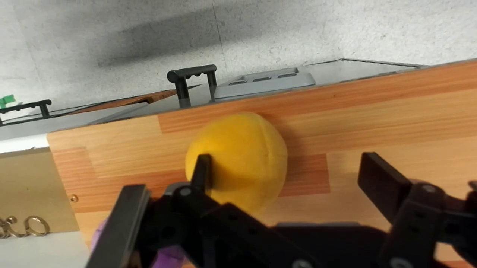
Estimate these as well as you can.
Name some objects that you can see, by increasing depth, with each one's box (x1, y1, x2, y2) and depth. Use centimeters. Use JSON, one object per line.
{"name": "yellow ball", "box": [186, 112, 287, 213], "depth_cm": 15.8}
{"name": "metal ring", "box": [5, 216, 29, 238], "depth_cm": 40.0}

